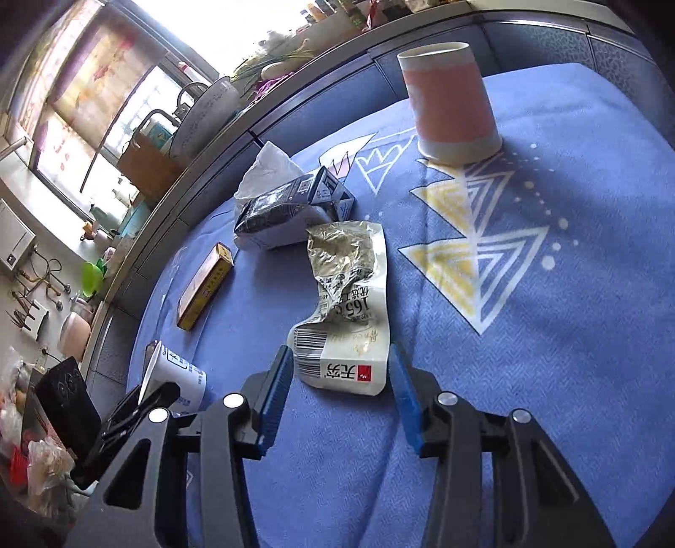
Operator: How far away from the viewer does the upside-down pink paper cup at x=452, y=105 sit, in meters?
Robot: 0.133 meters or so.
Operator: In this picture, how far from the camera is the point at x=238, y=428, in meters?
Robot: 0.068 meters from the camera.
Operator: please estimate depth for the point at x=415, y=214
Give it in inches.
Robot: 6.9 inches or so.
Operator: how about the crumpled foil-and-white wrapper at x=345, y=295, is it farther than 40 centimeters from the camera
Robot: No
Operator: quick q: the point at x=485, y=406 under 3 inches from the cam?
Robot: No
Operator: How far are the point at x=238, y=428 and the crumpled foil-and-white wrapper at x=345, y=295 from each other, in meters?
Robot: Roughly 0.101 meters in a straight line.
